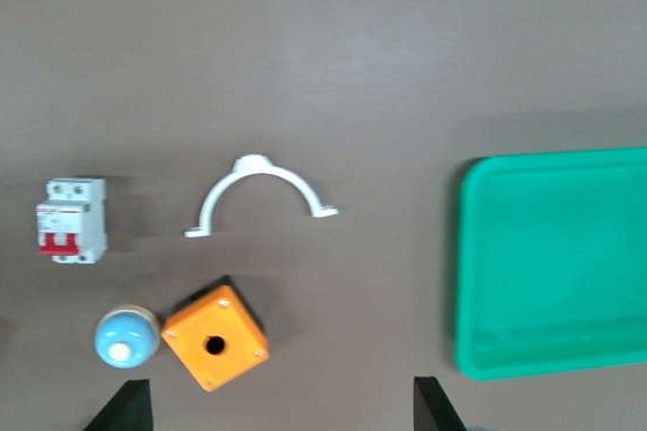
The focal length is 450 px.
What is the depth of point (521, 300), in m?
0.531
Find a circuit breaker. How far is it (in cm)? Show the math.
Location: (72, 234)
Edges: (37, 220), (104, 220)
Span in the image = 104 - 37 = 67 px
Physical span ≈ 6.0 cm
Distance from the camera = focal length * physical span / span in the image = 450 * 6.0 / 67 = 40.3 cm
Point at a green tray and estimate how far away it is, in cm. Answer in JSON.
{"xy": [569, 259], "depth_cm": 52.5}
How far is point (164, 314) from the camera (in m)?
0.482
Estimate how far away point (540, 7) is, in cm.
44.8
